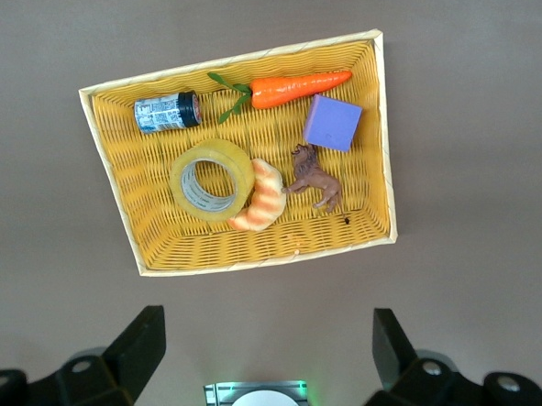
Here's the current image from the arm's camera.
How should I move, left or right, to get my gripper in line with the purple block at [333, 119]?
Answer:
Compared with the jaws, the purple block at [333, 119] is off to the right.
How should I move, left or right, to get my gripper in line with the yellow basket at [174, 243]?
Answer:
Compared with the jaws, the yellow basket at [174, 243] is off to the left.
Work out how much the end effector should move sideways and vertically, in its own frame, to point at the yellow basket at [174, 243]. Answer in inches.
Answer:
The sideways and vertical offset from the gripper's axis to the yellow basket at [174, 243] is 7.1 inches to the left and 3.0 inches down.
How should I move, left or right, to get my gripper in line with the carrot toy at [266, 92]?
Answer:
Compared with the jaws, the carrot toy at [266, 92] is off to the left.
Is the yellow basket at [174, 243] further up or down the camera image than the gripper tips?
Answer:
The yellow basket at [174, 243] is further up in the camera image.
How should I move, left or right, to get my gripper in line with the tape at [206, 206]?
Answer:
Compared with the jaws, the tape at [206, 206] is off to the left.
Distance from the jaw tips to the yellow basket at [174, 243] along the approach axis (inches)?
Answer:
The approach-axis offset between the TCP and the yellow basket at [174, 243] is 15.9 inches.
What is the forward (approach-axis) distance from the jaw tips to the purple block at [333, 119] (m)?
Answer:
The remaining forward travel before the fingers are even with the purple block at [333, 119] is 0.314 metres.
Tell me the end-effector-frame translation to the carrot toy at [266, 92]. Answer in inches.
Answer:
The fingertips will meet the carrot toy at [266, 92] after a gripper-frame move of 1.0 inches to the left, 5.9 inches up and 13.1 inches forward.
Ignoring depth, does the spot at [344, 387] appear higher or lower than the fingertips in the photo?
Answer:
In the photo, the spot at [344, 387] appears lower than the fingertips.
